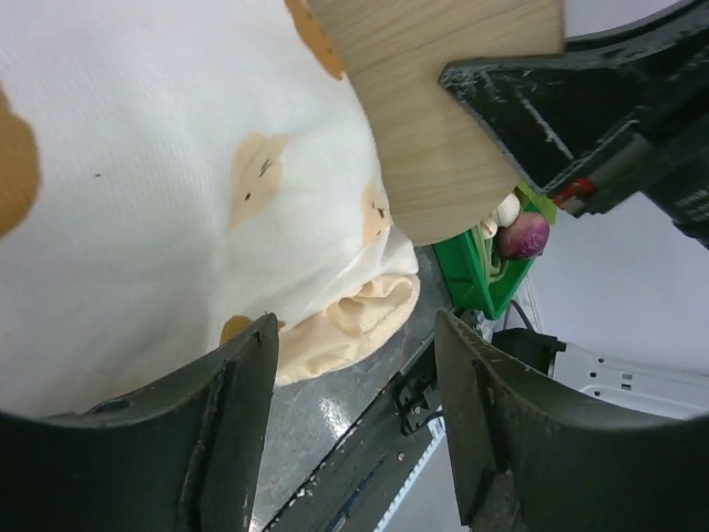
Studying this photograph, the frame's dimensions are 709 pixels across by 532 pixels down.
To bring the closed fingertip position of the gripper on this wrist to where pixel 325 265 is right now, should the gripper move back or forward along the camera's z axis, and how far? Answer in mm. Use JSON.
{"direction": "forward", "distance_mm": 32}

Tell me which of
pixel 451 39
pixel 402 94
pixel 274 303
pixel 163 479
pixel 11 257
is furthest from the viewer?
pixel 402 94

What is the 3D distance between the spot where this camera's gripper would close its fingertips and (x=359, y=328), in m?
0.079

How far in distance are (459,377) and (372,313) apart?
12.4cm

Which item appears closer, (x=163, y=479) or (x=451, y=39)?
(x=163, y=479)

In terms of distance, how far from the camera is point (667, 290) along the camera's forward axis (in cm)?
65.1

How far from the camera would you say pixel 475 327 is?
0.617 metres

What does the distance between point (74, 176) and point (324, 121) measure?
0.281ft

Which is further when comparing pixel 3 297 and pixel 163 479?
pixel 3 297

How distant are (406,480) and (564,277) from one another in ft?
1.460

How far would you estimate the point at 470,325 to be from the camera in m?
0.613

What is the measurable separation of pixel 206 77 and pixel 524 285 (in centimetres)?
73.9

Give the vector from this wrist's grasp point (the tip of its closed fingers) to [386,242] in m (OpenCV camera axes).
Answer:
(0.015, -0.032, 0.071)

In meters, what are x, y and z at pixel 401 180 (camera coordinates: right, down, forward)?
(0.025, -0.054, 0.268)

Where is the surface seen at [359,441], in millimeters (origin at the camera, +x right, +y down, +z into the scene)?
(-2, 182, 453)

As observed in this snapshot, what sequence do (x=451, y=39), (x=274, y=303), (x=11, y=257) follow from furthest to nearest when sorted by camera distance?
(x=451, y=39) → (x=274, y=303) → (x=11, y=257)

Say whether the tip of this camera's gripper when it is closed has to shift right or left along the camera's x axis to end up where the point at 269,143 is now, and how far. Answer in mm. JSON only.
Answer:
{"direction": "left", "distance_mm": 27}

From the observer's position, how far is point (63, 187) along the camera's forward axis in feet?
0.324

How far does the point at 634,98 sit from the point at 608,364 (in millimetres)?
336

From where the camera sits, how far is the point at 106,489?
0.055 meters

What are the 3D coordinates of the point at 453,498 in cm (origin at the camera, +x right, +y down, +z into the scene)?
(12.6, 31.7, 59.2)

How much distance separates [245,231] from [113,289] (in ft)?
0.147

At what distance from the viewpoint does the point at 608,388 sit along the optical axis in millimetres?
417

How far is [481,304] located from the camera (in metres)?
0.561

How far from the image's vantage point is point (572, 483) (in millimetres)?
57

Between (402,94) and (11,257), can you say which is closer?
(11,257)

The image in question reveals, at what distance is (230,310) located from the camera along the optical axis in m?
0.156
